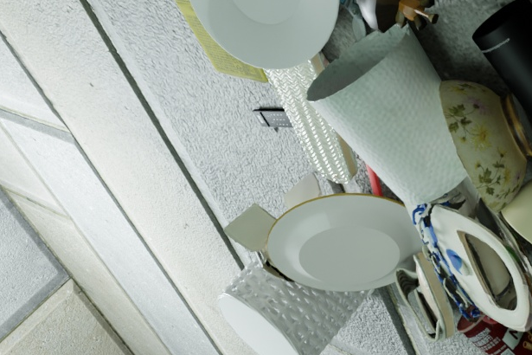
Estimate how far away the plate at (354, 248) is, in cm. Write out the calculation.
Edges: (266, 244), (422, 245)
Real span parallel to the image plane ≈ 21.8 cm
Apparent span = √((422 − 266)² + (245 − 244)²) = 156 px
Focal length ≈ 790 px
Depth = focal length × real span ÷ apparent span = 790 × 21.8 ÷ 156 = 110.4 cm
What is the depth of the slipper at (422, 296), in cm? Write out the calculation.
Edges: (408, 262), (449, 337)
Real span parallel to the image plane ≈ 11.8 cm
Apparent span = √((449 − 408)² + (337 − 262)²) = 85 px
Depth = focal length × real span ÷ apparent span = 790 × 11.8 ÷ 85 = 109.7 cm
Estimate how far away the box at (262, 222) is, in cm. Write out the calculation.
Edges: (242, 247), (314, 174)
Real span parallel to the image plane ≈ 14.9 cm
Apparent span = √((314 − 242)² + (247 − 174)²) = 103 px
Depth = focal length × real span ÷ apparent span = 790 × 14.9 ÷ 103 = 114.3 cm
